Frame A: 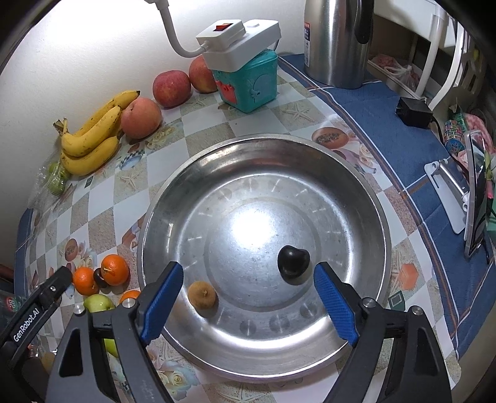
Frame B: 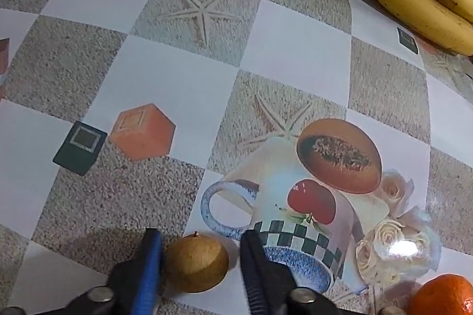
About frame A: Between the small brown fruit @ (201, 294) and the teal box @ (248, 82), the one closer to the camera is the small brown fruit.
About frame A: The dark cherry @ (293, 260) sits 153mm from the camera.
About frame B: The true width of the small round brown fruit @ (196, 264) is 25mm.
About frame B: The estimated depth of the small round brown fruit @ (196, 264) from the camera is 108mm.
